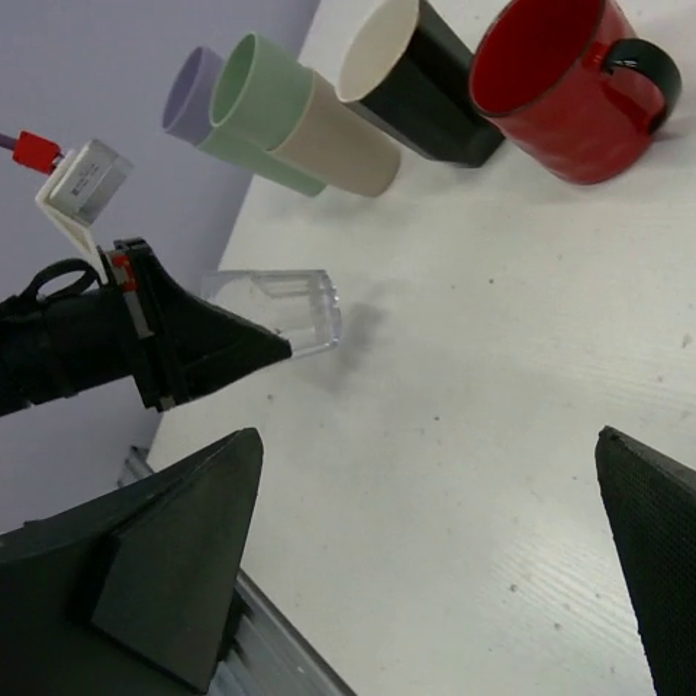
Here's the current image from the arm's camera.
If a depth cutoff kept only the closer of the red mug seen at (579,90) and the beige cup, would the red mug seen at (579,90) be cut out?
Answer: no
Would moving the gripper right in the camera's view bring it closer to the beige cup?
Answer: no
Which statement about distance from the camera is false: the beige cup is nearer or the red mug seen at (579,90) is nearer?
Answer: the beige cup is nearer
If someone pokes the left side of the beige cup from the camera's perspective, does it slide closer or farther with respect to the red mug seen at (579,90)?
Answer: closer
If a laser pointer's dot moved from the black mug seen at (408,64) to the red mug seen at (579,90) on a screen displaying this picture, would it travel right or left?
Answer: right
